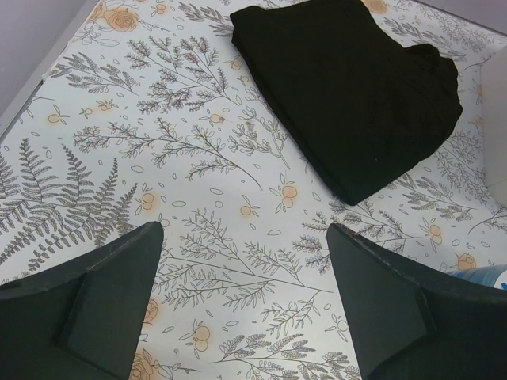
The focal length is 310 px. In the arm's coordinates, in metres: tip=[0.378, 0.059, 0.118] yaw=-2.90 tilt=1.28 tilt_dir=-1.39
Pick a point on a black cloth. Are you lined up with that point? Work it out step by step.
Black cloth: at (367, 104)
Where the gripper would land if lowered straight down: (222, 265)
Offset right in the image ~ 0.127 m
Offset up in the image ~ 0.147 m
Image right, in the arm's axes = (cos(yaw), sin(yaw)) = (cos(-2.90), sin(-2.90)) = (-0.971, -0.239)
Image up, in the arm's axes = (-sin(yaw), cos(yaw)) = (0.239, -0.971)
Move = offset right * image right + offset up * image up = 0.127 * (-0.971, -0.239) + 0.147 * (0.239, -0.971) = (-0.088, -0.173) m
New position = tip + move = (0.378, 0.059) + (-0.088, -0.173) = (0.290, -0.114) m
Length of the move = sqrt((-0.088)**2 + (-0.173)**2) = 0.194 m
Lined up (within 0.02 m)? 0.194 >= 0.02, so no
